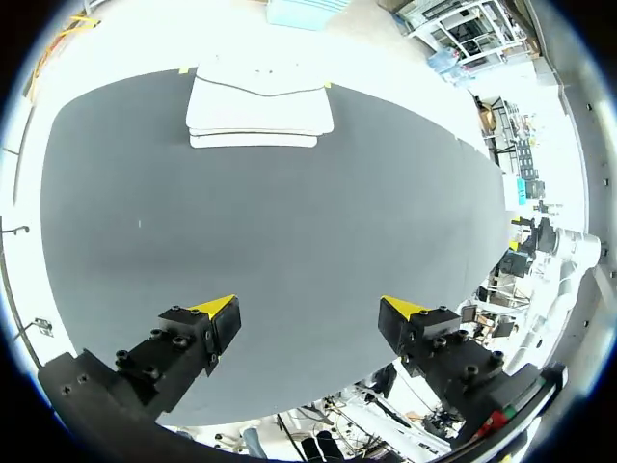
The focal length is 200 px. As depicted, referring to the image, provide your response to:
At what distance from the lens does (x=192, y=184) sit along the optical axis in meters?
0.250

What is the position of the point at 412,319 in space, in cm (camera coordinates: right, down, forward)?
(4.5, 4.0, 7.5)

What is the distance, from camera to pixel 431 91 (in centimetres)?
187.8

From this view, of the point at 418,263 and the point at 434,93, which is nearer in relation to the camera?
the point at 418,263

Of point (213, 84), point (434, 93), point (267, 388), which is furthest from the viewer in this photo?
point (434, 93)

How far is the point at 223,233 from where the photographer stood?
27.3 cm

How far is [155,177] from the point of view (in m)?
0.225

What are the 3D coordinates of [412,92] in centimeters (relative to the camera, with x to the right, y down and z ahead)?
(115.3, -152.7, 167.1)

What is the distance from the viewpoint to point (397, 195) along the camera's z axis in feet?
1.361

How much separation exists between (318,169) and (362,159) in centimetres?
10.3

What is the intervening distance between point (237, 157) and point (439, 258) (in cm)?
57.6

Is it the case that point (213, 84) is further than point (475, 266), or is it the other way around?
point (475, 266)

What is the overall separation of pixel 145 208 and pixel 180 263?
0.097 metres

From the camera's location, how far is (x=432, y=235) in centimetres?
48.6

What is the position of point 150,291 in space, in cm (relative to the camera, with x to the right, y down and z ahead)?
(-23.3, 9.2, 22.5)

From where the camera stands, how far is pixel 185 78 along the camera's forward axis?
0.223 meters

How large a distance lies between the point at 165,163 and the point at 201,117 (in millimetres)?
97

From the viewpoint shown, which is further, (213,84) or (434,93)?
(434,93)

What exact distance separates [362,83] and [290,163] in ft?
5.297

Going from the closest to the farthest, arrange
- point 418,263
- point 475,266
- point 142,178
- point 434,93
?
point 142,178, point 418,263, point 475,266, point 434,93

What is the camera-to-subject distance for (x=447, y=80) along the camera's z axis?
2.099 meters

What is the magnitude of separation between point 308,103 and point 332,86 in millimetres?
150

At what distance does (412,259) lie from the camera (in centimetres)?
44.8
